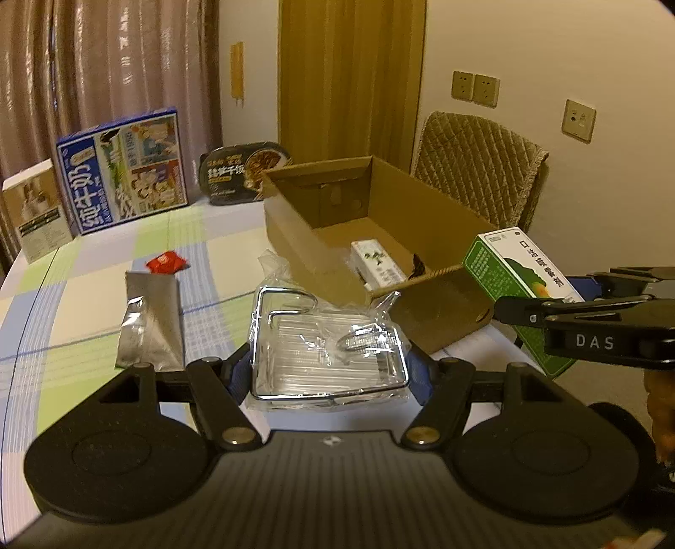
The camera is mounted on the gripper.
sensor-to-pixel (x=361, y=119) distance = 88.4cm
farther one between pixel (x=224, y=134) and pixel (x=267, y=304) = pixel (x=224, y=134)
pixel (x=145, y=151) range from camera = 54.0cm
